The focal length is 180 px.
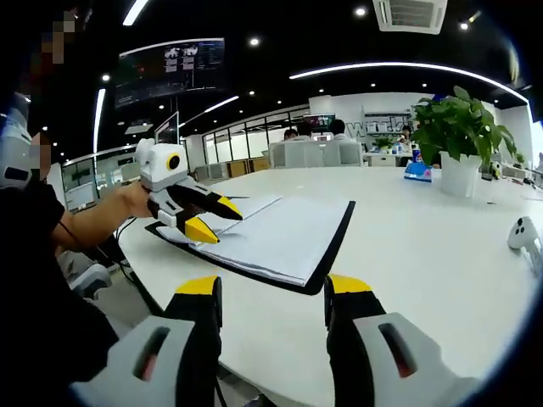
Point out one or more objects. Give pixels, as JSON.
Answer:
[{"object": "potted plant", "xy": [458, 136]}, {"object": "white table", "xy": [424, 254]}]

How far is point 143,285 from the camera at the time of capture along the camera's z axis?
18.1cm

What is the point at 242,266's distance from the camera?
0.215 meters

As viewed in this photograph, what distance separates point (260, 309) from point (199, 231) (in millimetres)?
123

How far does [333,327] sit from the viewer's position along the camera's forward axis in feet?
0.226

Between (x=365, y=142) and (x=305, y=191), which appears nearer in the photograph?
(x=305, y=191)

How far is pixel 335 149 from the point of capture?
1.341 metres

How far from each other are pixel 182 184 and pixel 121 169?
606.9 cm

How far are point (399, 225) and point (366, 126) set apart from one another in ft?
16.477

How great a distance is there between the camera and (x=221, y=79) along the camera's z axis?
74.6 centimetres

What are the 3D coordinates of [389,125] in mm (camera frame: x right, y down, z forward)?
(3211, -2089, 3835)

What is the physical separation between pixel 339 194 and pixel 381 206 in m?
0.150

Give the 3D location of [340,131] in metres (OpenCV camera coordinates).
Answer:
(0.872, -0.883, 2.051)

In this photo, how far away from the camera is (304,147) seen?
1.427 m

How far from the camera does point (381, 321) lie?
0.168ft

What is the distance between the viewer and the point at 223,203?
271 mm

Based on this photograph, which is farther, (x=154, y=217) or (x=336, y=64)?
(x=336, y=64)

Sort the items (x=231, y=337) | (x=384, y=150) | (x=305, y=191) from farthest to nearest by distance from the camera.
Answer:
(x=384, y=150), (x=305, y=191), (x=231, y=337)
